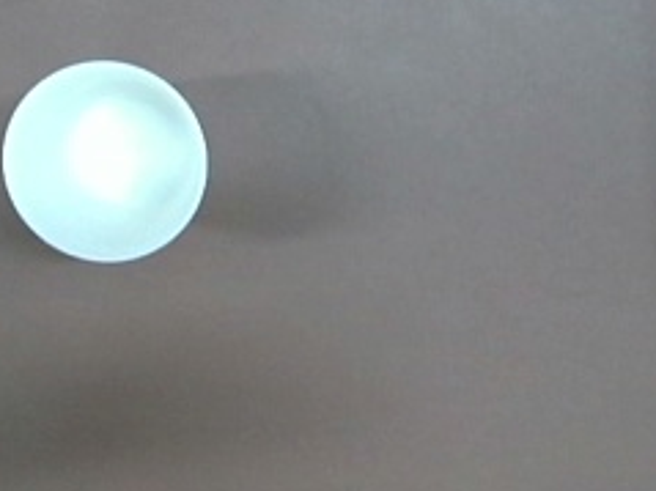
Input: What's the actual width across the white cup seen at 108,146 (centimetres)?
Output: 7.7 cm
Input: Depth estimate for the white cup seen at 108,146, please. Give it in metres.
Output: 0.438 m
